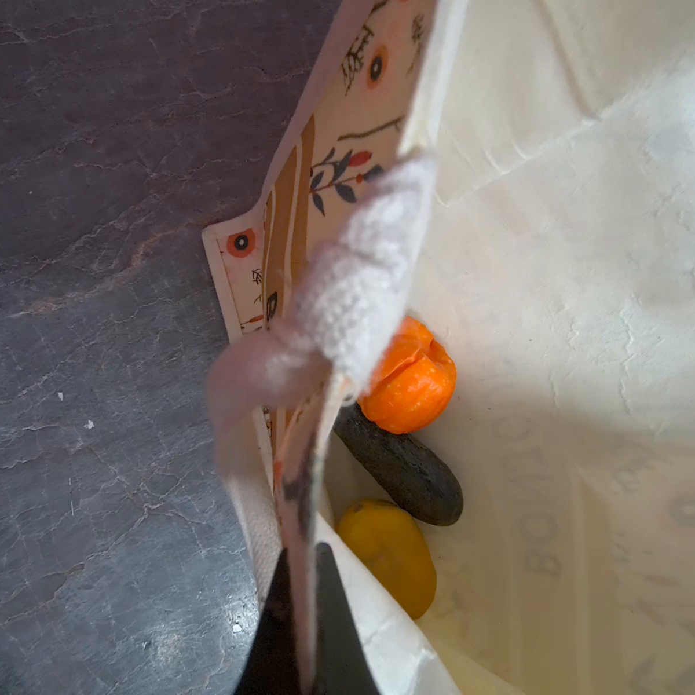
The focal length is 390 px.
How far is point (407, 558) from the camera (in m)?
0.266
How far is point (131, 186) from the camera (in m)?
0.320
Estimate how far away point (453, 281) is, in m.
0.270
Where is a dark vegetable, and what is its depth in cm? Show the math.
Pixel: (402, 469)
Edge pixels: (380, 485), (421, 442)
Apparent size = sqrt((421 - 380)**2 + (485 - 442)**2) = 59 px
Physical size ~ 4.0 cm
Depth = focal length * physical size / apparent size = 390 * 4.0 / 59 = 26.4 cm
